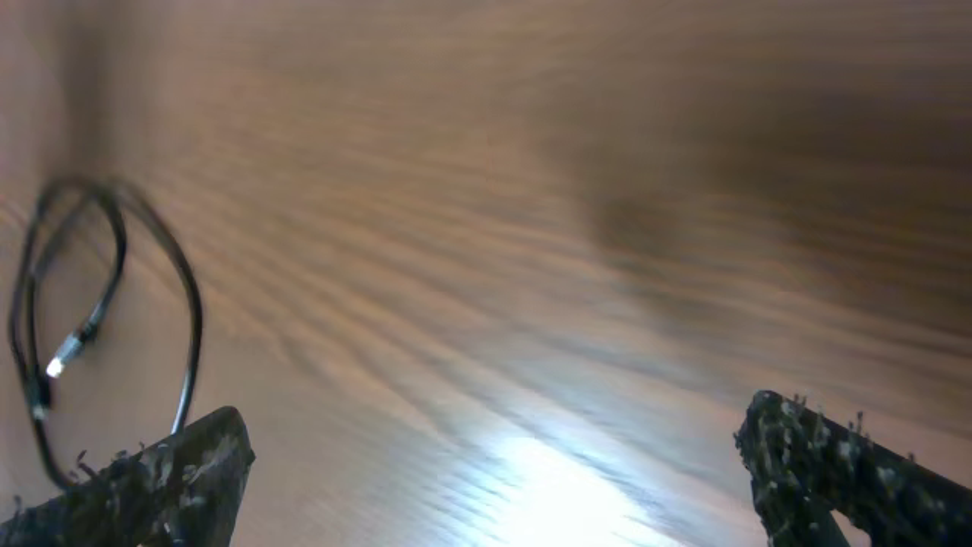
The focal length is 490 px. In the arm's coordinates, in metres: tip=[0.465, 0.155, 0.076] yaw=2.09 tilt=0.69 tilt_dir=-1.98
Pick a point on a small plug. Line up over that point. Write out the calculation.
Small plug: at (69, 357)
Spot straight below the gripper: (589, 397)
Error right in the image ≈ -0.352 m
Error up in the image ≈ 0.002 m
Image right, in the arm's axes = (cos(yaw), sin(yaw)) = (cos(2.09), sin(2.09)) = (-0.496, 0.868)
Image up, in the arm's axes = (-sin(yaw), cos(yaw)) = (-0.868, -0.496)
Move = error right × image right + error up × image up = -0.352 × (-0.496, 0.868) + 0.002 × (-0.868, -0.496) = (0.173, -0.307) m
Target = tip + move = (0.465, 0.155) + (0.173, -0.307) = (0.638, -0.152) m
Distance to move = √(0.173² + (-0.307)²) = 0.352 m
Lined up already (within 0.02 m)? 0.352 ≥ 0.02, so no
